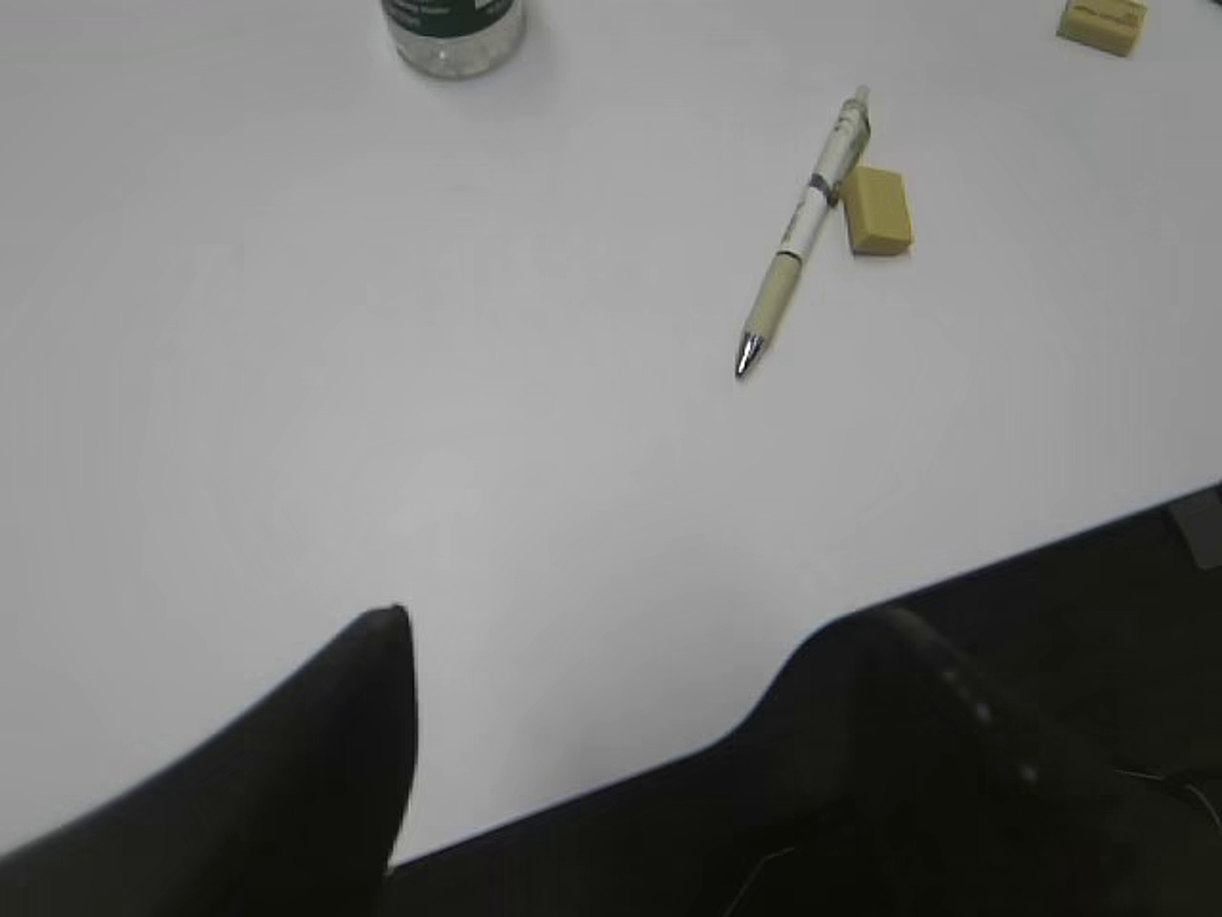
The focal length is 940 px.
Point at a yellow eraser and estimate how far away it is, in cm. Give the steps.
Pixel: (875, 205)
Edge pixels: (869, 169), (884, 255)
Span in the image = sqrt((884 - 869)**2 + (255 - 169)**2) = 87 px
Actual span ~ 3.5 cm
Depth = focal length * actual span / span in the image = 940 * 3.5 / 87 = 37.8 cm
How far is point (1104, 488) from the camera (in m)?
0.338
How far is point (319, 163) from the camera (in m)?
0.389
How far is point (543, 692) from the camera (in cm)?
30.8
